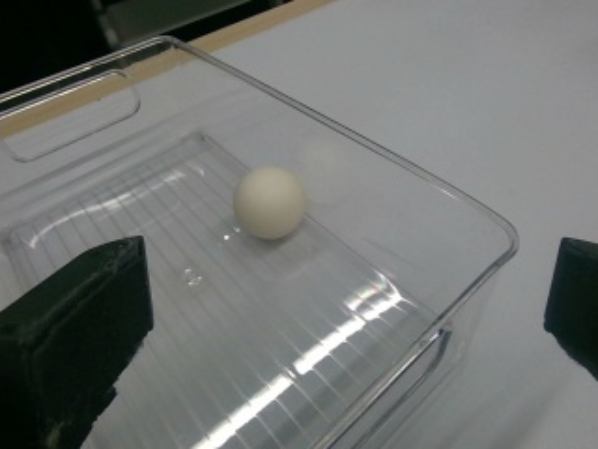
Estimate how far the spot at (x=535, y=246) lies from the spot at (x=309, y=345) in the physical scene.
about 0.142 m

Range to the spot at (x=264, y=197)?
about 0.221 m

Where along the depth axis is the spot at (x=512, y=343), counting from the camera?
about 0.191 m

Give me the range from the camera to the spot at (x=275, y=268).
about 0.234 m

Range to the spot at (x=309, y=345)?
about 0.200 m

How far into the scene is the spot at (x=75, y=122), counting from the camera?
about 0.376 m

